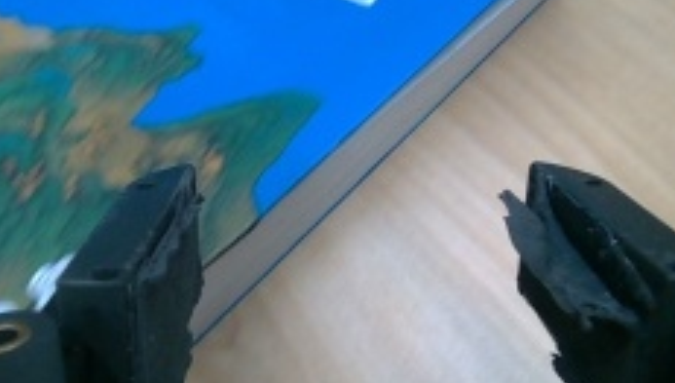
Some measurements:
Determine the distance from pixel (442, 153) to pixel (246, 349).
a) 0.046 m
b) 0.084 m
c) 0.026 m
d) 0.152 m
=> b) 0.084 m
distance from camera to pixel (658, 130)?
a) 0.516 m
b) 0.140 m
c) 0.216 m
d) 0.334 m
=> c) 0.216 m
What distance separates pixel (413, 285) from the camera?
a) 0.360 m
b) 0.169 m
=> b) 0.169 m
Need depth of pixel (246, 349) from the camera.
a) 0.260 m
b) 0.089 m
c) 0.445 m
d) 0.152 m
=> d) 0.152 m
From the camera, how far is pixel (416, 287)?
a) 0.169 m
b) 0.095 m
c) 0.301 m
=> a) 0.169 m
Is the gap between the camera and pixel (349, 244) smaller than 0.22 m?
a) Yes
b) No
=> a) Yes
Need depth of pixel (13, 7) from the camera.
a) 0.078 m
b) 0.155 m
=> b) 0.155 m
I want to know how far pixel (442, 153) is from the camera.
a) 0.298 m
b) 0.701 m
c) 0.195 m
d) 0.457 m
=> c) 0.195 m
